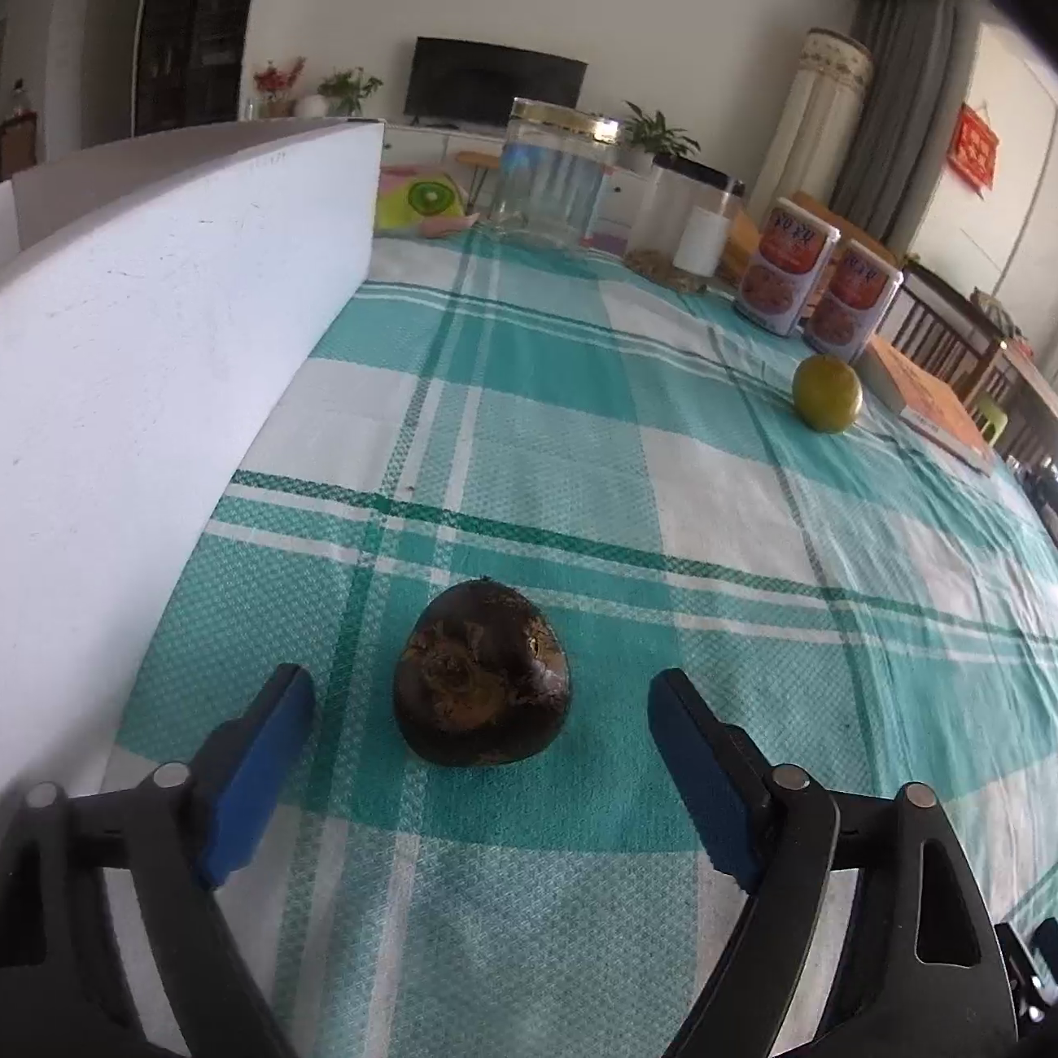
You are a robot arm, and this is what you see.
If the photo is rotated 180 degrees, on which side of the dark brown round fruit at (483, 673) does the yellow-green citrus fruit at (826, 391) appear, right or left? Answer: Left
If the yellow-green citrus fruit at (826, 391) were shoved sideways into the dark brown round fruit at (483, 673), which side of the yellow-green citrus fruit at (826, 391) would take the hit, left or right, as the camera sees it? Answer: Left
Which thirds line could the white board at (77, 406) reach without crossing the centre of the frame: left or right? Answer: Left
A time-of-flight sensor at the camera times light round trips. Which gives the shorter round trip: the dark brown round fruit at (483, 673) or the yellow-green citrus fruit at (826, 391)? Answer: The dark brown round fruit
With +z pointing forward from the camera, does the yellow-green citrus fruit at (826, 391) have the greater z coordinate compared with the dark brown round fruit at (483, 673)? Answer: Yes
